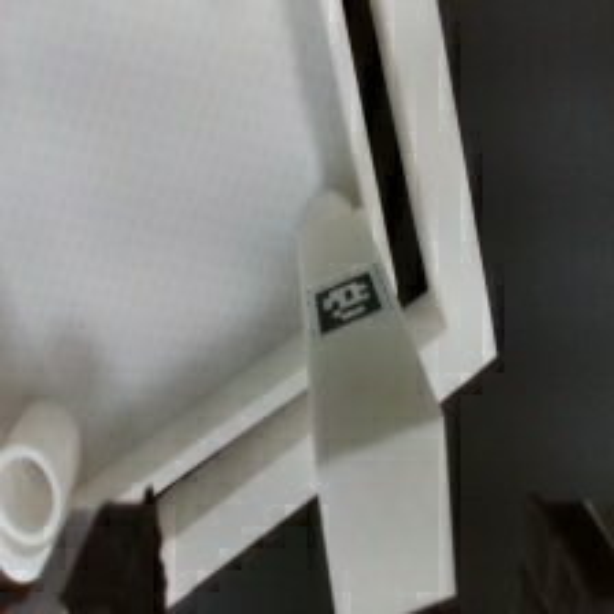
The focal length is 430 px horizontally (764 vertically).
the point at x=278, y=157 depth estimate:
0.213 meters
more distant: the point at x=94, y=431 or the point at x=335, y=272:
The point at x=94, y=431
the point at x=527, y=182 camera range:
0.228 meters
proximity winner the point at x=15, y=34 vs the point at x=596, y=195:
The point at x=15, y=34
distance from camera to the point at x=275, y=538:
0.265 meters
the point at x=596, y=195 to the point at x=15, y=34 dist:
0.290 meters
